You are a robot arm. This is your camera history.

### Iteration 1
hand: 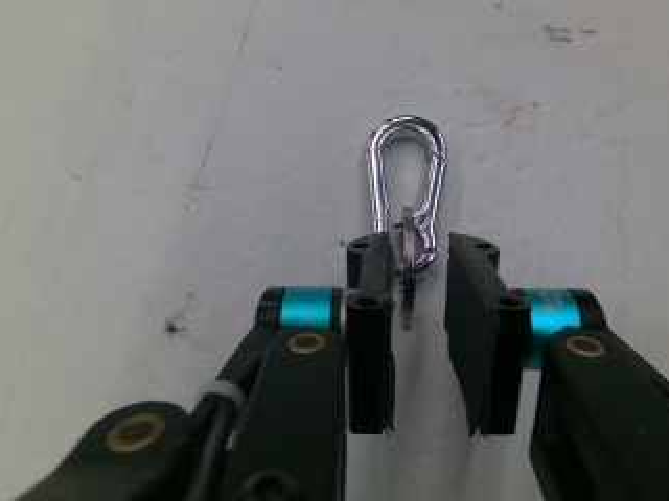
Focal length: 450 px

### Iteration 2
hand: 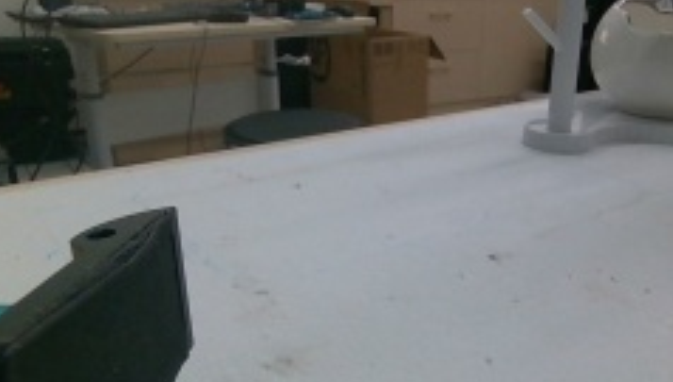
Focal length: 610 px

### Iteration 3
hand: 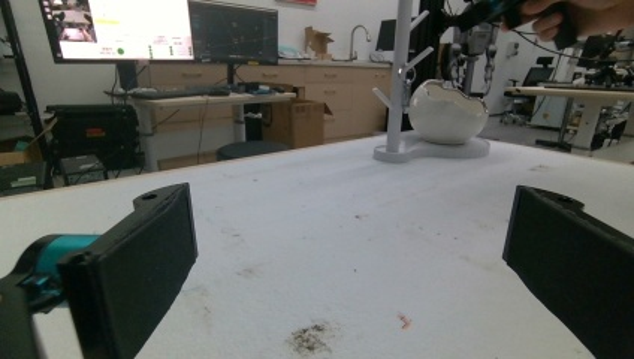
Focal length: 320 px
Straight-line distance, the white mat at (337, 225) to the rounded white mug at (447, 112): 34.2 cm.
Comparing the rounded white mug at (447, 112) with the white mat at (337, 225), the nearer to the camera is the white mat.
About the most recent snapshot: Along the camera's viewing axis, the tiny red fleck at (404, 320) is 17.7 cm out.
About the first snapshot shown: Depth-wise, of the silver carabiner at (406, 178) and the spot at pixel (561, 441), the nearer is the spot at pixel (561, 441).
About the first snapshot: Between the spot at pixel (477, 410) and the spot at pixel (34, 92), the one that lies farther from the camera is the spot at pixel (34, 92).
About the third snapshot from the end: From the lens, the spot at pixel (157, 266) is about 13.4 cm away.
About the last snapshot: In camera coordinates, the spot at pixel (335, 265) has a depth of 22.9 cm.
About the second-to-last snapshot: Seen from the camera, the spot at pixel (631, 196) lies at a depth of 38.9 cm.
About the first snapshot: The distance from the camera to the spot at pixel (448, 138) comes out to 13.3 cm.
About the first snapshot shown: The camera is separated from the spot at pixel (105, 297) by 13.3 cm.
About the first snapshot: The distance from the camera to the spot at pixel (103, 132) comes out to 14.8 cm.
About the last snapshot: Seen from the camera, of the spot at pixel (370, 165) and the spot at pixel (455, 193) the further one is the spot at pixel (370, 165).
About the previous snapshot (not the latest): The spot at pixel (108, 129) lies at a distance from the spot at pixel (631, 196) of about 168.3 cm.
